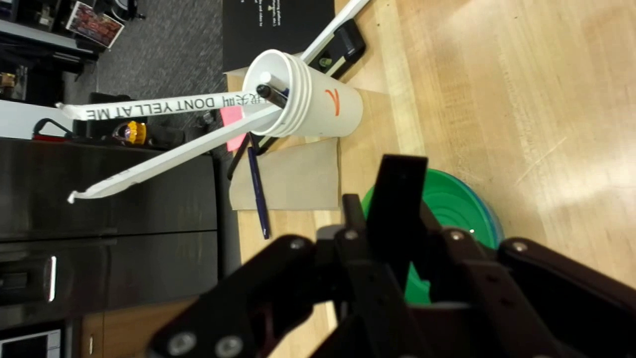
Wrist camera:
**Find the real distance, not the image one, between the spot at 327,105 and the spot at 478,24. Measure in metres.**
0.148 metres

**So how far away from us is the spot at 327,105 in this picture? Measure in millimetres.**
354 millimetres

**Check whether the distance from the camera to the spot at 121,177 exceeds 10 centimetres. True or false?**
true

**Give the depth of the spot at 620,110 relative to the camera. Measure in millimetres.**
239 millimetres

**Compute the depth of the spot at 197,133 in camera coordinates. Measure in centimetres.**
297.6 centimetres

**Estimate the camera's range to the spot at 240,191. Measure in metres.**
0.568 metres

